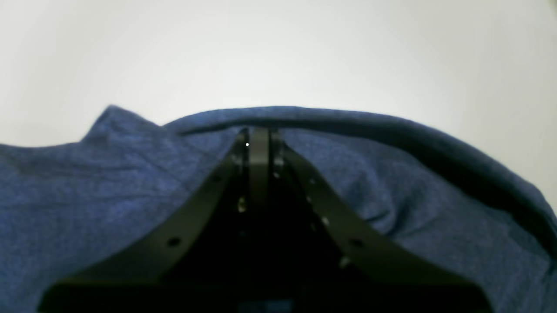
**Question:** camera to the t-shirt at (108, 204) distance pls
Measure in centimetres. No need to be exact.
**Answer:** 12

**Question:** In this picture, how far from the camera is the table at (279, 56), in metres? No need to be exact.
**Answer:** 0.15

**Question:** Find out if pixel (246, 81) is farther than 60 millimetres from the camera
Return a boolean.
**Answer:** True

